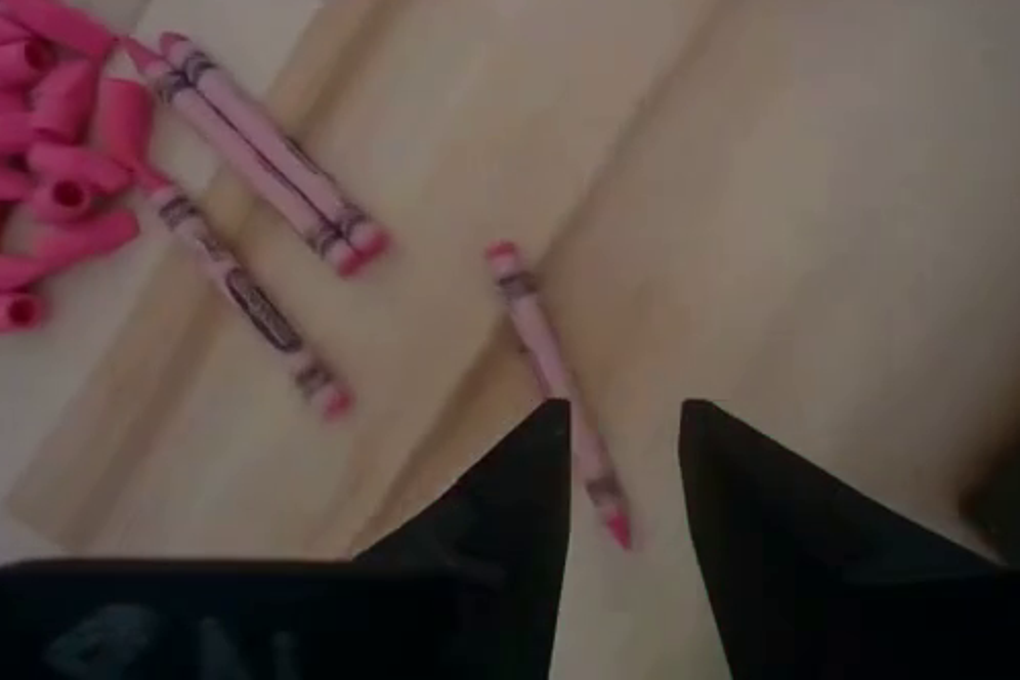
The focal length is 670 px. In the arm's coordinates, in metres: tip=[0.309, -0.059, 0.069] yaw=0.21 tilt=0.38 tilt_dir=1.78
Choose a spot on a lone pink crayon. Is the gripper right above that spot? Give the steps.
Lone pink crayon: pixel (556, 377)
Going straight down, the gripper lands at: (606, 392)
Offset right in the image ≈ -0.014 m
Offset up in the image ≈ 0.004 m
Image right, in the arm's axes = (cos(yaw), sin(yaw)) = (cos(0.21), sin(0.21)) = (0.978, 0.208)
Image up, in the arm's axes = (-sin(yaw), cos(yaw)) = (-0.208, 0.978)
Move = offset right × image right + offset up × image up = -0.014 × (0.978, 0.208) + 0.004 × (-0.208, 0.978) = (-0.015, 0.001) m
Target = tip + move = (0.309, -0.059) + (-0.015, 0.001) = (0.294, -0.058) m
Distance to move = √((-0.015)² + 0.001²) = 0.015 m
Lined up (within 0.02 m)? 0.015 < 0.02, so yes
